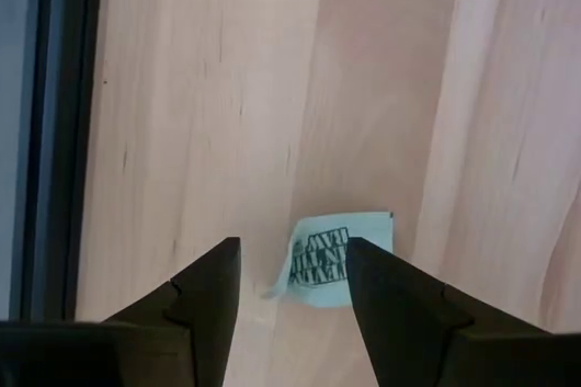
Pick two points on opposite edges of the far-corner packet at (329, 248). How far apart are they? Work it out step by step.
True size ≈ 3.4 cm
Edges: (329, 215), (329, 307)
Size in pixels = 307 - 215 = 92 px
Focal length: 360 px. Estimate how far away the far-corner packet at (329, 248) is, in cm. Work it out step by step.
Depth = focal length · true size / size in pixels = 360 · 3.4 / 92 = 13.3 cm
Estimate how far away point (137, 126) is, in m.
0.157
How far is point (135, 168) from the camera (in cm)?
15.8
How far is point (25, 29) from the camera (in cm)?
15.0
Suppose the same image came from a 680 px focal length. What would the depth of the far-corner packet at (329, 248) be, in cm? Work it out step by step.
Depth = focal length · true size / size in pixels = 680 · 3.4 / 92 = 25.1 cm
